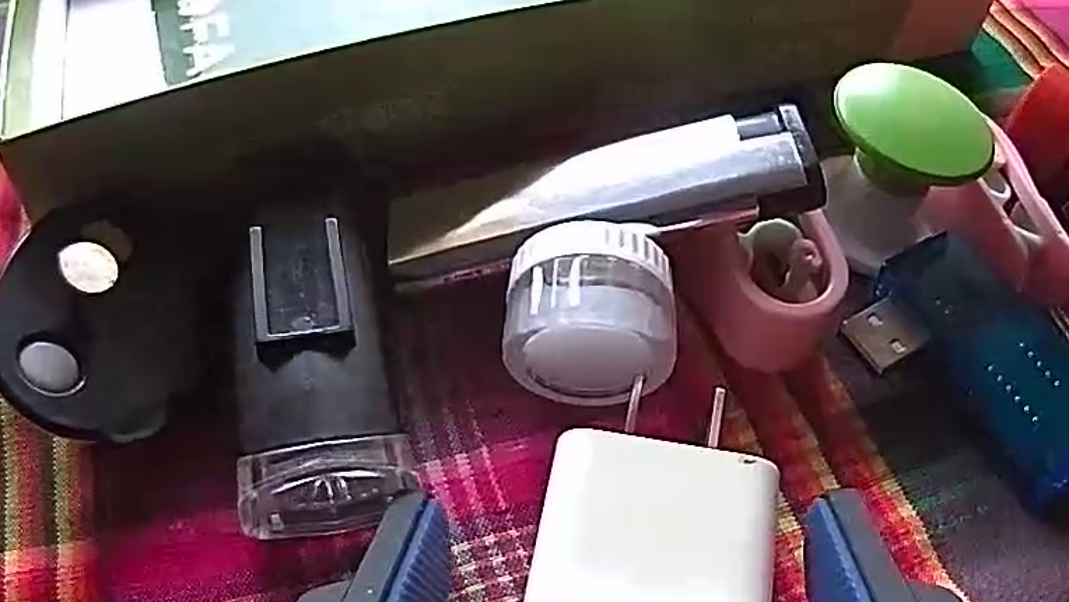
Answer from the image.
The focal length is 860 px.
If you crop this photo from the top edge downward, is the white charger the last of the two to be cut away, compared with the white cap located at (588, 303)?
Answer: yes
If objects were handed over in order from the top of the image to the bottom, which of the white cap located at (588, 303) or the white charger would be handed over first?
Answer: the white cap
